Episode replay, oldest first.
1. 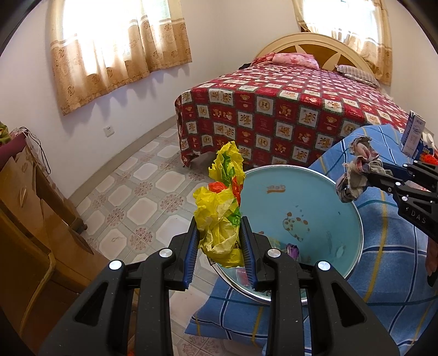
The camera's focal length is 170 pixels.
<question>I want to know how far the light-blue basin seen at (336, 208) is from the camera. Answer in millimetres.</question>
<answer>226 millimetres</answer>
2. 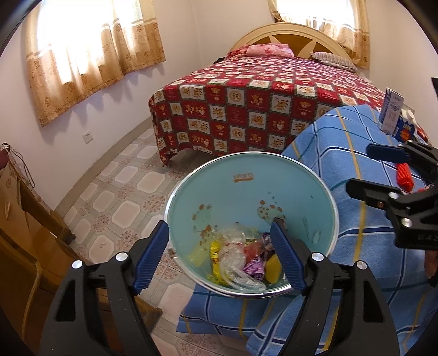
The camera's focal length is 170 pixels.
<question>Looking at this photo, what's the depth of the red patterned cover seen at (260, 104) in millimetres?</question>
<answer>658 millimetres</answer>
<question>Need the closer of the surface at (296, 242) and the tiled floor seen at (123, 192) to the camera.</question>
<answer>the surface at (296, 242)</answer>
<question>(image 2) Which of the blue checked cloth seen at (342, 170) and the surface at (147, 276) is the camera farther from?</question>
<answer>the blue checked cloth seen at (342, 170)</answer>
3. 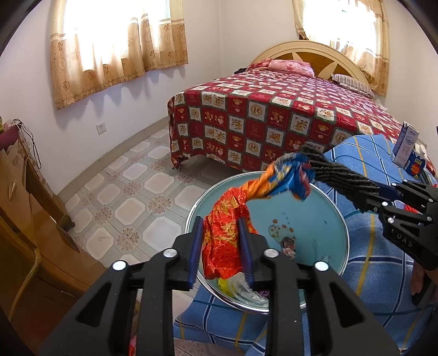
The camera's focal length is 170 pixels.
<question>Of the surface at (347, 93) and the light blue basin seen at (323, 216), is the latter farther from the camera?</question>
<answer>no</answer>
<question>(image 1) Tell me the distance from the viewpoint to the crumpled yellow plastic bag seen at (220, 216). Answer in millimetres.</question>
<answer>99 millimetres</answer>
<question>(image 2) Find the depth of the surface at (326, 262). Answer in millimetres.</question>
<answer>63 millimetres</answer>
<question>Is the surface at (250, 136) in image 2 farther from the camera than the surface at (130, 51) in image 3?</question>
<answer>no</answer>
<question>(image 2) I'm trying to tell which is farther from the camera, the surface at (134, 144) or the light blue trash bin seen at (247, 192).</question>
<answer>the surface at (134, 144)</answer>
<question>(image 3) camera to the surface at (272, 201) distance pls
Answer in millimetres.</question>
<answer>309 millimetres</answer>
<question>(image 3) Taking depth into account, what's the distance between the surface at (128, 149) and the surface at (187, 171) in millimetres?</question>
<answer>788 millimetres</answer>
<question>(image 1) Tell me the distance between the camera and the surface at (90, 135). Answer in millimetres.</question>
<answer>1079 millimetres</answer>
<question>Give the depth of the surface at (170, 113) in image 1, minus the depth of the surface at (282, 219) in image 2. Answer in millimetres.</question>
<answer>1501 millimetres</answer>
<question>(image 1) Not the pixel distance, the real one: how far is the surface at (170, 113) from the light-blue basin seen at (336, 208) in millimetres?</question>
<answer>1964 millimetres</answer>
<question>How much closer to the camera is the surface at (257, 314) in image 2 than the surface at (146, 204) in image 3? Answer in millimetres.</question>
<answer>763 millimetres</answer>
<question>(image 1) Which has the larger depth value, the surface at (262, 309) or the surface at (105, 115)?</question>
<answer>the surface at (105, 115)</answer>
